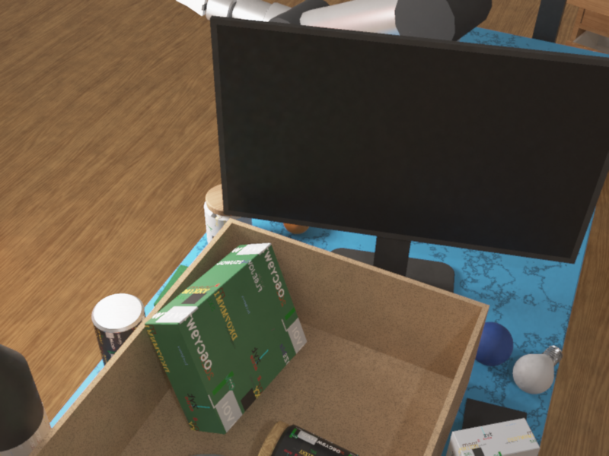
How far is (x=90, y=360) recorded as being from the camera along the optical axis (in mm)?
1975

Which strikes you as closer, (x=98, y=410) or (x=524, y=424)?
(x=524, y=424)

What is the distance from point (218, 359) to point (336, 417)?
0.209 meters

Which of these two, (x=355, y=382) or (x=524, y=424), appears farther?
(x=355, y=382)

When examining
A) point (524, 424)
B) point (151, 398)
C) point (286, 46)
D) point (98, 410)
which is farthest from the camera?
point (151, 398)

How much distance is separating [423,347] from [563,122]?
37.6 centimetres

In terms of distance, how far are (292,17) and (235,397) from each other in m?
0.745

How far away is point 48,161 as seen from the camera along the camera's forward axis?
2627 mm

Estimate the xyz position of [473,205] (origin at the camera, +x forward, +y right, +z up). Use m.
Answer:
(1.088, 0.248, 0.033)

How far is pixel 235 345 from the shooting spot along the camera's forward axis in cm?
99.4

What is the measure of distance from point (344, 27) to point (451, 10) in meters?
0.258

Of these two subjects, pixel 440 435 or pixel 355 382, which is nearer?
pixel 440 435

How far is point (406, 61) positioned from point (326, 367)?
1.537ft

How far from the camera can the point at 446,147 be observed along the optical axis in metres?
1.031

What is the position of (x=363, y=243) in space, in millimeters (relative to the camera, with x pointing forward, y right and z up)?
(1337, 106, -28)

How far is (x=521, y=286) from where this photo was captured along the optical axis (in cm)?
126.5

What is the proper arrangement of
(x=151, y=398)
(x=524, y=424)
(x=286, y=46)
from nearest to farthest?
(x=524, y=424)
(x=286, y=46)
(x=151, y=398)

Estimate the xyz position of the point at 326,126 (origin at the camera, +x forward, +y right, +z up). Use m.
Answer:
(1.047, 0.031, 0.143)

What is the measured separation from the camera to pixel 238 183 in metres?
1.146

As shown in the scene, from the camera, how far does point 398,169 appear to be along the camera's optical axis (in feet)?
3.517

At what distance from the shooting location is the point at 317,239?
1342mm

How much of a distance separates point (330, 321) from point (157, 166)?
1606 millimetres

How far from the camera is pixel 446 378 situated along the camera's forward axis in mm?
1113
